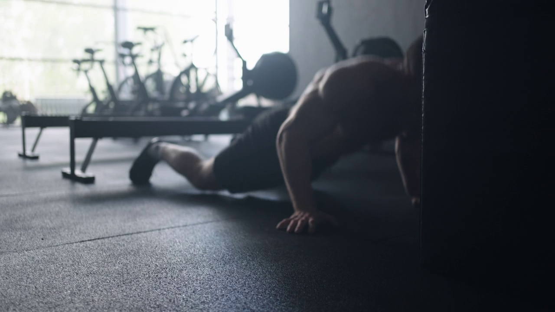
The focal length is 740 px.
At what distance from the camera does the shirtless man appear?
=> 3.05 m
What's the length of the vector from the black shorts at (257, 156) to the spot at pixel (464, 162)?
=> 1.26 m
Estimate the distance that separates the black athletic shoe at (143, 165) and the shirtless man at (313, 136).
=> 1.41 m
Work out which of the black shorts and the black athletic shoe at (143, 165) is closer to the camera.
=> The black shorts
What's the distance from my viewpoint to the spot at pixel (540, 50)?
=> 2.36 m
